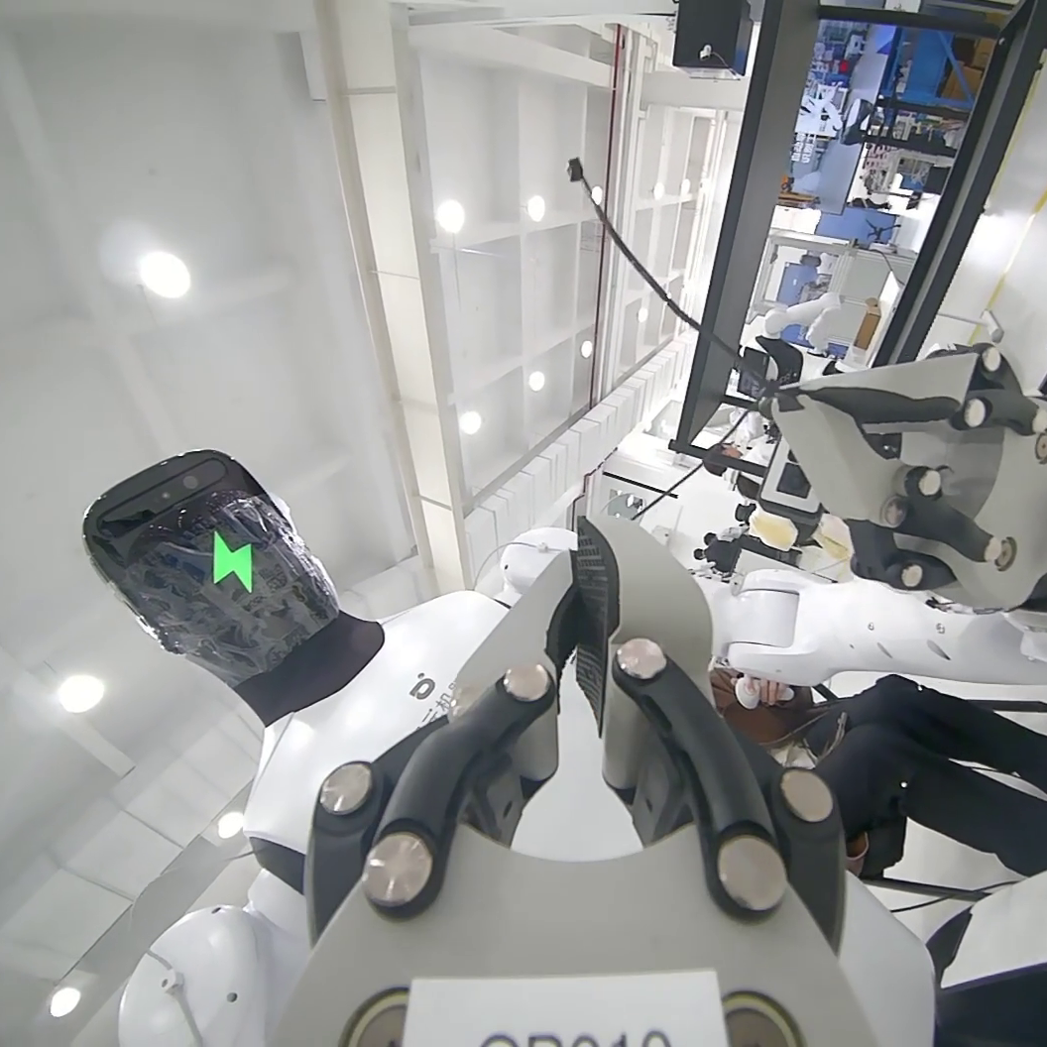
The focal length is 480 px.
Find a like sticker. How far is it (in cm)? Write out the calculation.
Pixel: (569, 1011)
Edges: (407, 1008), (721, 1008)
Span in pixels = 721 − 407 = 314 px
Actual span ≈ 3.2 cm
Distance = focal length × actual span ÷ span in pixels = 480 × 3.2 ÷ 314 = 4.9 cm
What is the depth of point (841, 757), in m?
0.955
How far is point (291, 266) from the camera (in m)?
2.640
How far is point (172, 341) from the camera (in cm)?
230.6
